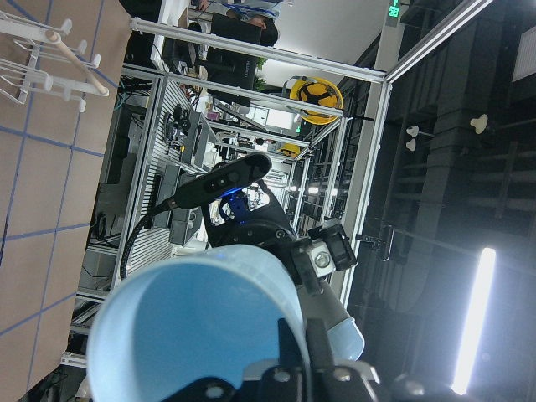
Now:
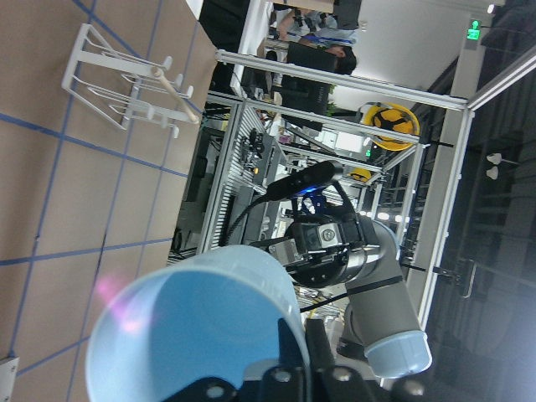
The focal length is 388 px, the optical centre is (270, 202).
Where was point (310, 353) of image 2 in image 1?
on the gripper
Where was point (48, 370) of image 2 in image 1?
out of view
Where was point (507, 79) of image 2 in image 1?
[420, 51]
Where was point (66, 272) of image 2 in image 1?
out of view
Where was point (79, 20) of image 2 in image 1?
out of view
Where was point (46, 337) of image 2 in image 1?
out of view
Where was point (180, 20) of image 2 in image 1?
out of view
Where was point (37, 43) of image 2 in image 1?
out of view
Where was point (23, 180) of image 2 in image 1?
out of view
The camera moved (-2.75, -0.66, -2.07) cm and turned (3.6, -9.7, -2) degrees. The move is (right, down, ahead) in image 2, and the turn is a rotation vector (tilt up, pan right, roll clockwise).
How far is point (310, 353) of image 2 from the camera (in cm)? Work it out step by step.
Match in image 1: it moves with the camera, so can't triangulate
Estimated depth ≈ 12.9 cm
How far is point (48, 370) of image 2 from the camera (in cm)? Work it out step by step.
Match in image 1: out of view, so can't triangulate
Estimated depth ≈ 78.3 cm
